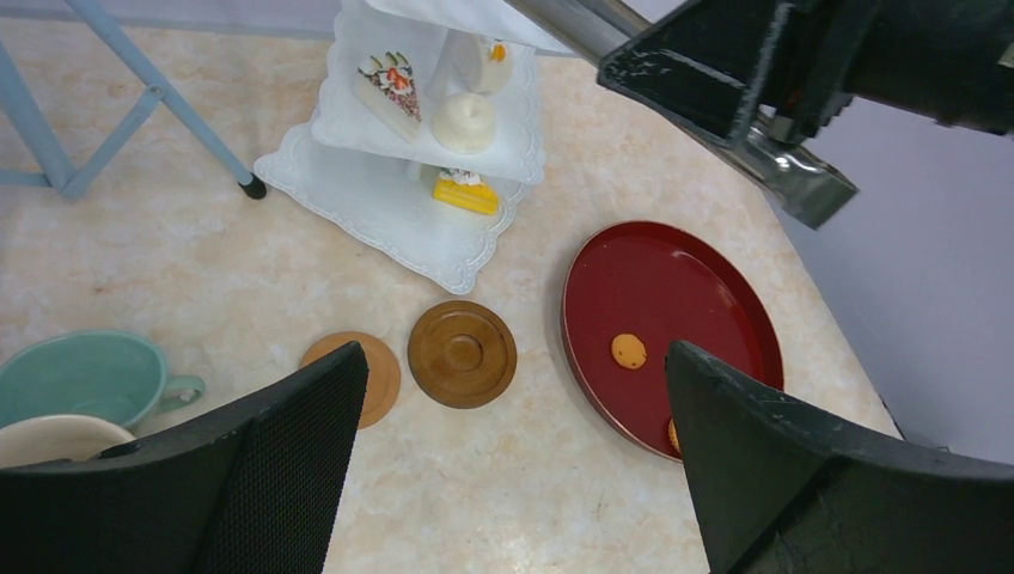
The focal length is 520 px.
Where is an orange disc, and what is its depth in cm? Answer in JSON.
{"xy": [385, 371], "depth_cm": 47.6}
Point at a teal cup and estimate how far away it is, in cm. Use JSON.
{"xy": [93, 373], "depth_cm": 37.4}
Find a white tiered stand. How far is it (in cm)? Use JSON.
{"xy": [347, 168], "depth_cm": 55.8}
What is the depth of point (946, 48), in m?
0.166
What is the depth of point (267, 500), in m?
0.091
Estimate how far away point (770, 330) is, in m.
0.660
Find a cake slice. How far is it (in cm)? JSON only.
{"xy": [385, 92], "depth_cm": 42.6}
